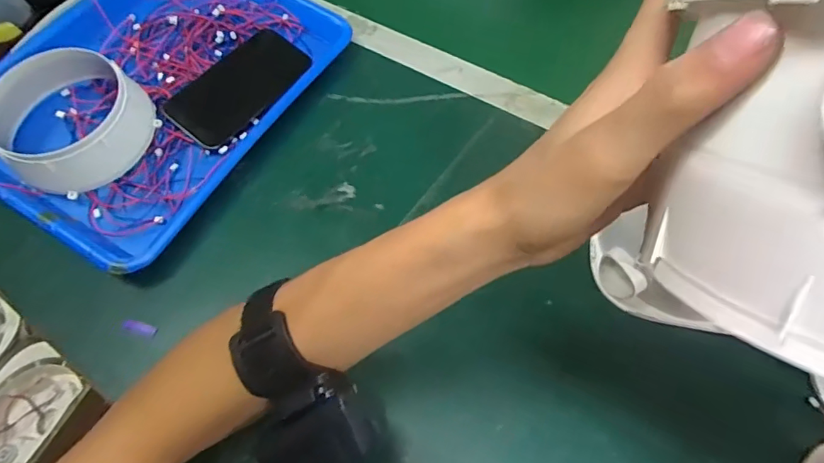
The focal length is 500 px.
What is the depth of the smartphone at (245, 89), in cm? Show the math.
Edges: (183, 133), (295, 46)
Actual span parallel to the image plane: about 14.2 cm
Apparent span = sqrt((295 - 183)^2 + (133 - 46)^2) = 142 px
Distance from the camera = focal length * actual span / apparent span = 500 * 14.2 / 142 = 50.0 cm
